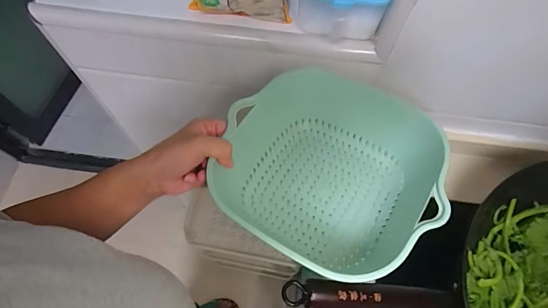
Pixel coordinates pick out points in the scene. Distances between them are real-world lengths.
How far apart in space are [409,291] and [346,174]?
0.153 m

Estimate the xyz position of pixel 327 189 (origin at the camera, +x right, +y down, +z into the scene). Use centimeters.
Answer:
(6.7, 4.5, 43.6)

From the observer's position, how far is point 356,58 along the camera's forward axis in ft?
1.632

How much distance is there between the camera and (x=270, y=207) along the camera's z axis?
1.395ft

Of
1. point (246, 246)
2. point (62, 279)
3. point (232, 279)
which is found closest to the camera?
point (62, 279)

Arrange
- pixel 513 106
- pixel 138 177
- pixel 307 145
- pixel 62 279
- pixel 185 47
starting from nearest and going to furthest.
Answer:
pixel 62 279, pixel 138 177, pixel 307 145, pixel 185 47, pixel 513 106

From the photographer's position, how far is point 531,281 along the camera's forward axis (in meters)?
0.468

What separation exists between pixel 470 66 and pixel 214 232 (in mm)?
644

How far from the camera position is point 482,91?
1.782 ft

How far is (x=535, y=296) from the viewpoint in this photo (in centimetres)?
47.4

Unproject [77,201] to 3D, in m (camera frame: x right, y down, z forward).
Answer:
(-0.215, 0.052, 0.380)

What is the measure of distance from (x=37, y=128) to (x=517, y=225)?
2.004 metres

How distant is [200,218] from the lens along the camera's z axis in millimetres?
888

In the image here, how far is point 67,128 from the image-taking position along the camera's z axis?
1.780 metres

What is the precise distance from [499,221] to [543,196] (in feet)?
0.229

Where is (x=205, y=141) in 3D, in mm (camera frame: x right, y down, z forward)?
(-70, -13, 353)

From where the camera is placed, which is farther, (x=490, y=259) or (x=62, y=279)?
(x=490, y=259)

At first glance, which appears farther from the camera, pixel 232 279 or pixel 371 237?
pixel 232 279

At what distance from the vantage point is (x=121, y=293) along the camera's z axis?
0.253m

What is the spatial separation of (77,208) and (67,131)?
5.388 feet

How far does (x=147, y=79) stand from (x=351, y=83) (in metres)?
0.361

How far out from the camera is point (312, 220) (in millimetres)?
415

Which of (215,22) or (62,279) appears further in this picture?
(215,22)
